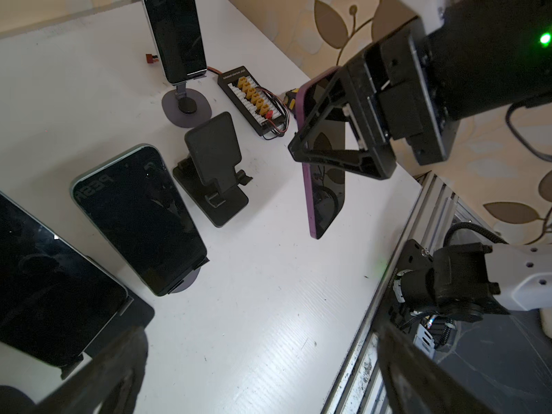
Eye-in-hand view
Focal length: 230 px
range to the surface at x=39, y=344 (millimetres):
169
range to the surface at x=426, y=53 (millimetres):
122
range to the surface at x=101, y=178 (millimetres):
167
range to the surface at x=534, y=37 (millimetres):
100
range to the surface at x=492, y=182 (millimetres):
539
